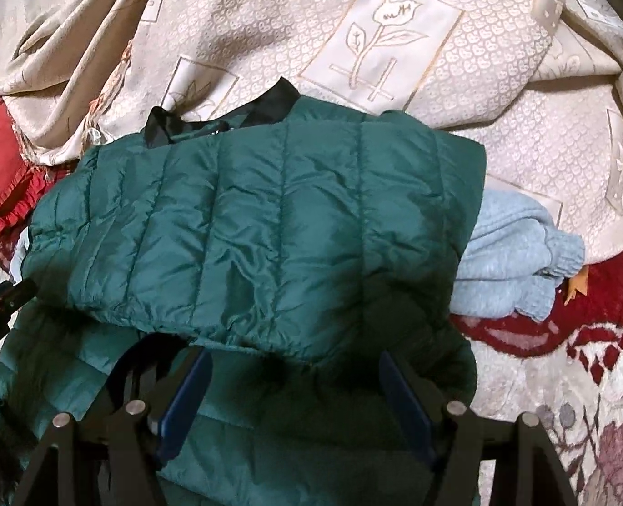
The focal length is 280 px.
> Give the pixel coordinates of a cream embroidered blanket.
(442, 122)
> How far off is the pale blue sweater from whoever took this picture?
roughly 17.2 cm
